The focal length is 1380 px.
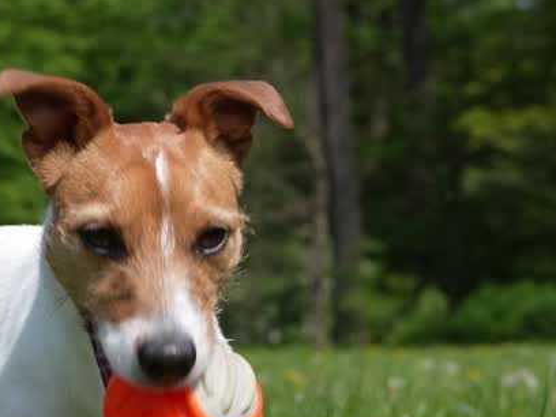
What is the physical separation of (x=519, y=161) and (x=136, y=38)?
906 cm

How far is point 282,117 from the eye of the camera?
226 cm

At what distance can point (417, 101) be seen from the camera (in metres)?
29.5

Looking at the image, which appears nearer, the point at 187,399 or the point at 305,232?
the point at 187,399

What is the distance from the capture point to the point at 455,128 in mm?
27031

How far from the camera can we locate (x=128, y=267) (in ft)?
6.93

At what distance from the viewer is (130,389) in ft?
6.71

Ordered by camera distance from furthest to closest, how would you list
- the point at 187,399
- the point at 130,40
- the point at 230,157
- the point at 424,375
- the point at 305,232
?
1. the point at 130,40
2. the point at 305,232
3. the point at 424,375
4. the point at 230,157
5. the point at 187,399

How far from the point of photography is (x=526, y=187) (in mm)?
26958

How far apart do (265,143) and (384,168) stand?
4.93m

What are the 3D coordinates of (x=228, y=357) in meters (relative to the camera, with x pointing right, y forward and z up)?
(-0.08, 2.17, -0.23)

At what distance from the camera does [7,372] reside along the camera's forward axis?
2.42 metres

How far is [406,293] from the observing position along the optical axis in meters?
24.8

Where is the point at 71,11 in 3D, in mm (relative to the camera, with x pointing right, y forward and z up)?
(-4513, 30783, 4339)

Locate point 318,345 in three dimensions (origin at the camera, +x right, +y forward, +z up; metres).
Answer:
(0.58, 19.81, -1.96)

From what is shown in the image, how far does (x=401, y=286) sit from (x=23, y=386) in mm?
22383

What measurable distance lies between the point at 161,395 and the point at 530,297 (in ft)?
66.8

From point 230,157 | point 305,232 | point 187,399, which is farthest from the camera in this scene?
point 305,232

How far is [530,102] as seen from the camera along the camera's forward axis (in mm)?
28087

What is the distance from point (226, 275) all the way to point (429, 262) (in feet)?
87.0

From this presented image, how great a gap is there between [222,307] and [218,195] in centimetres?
68

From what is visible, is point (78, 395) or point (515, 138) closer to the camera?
point (78, 395)
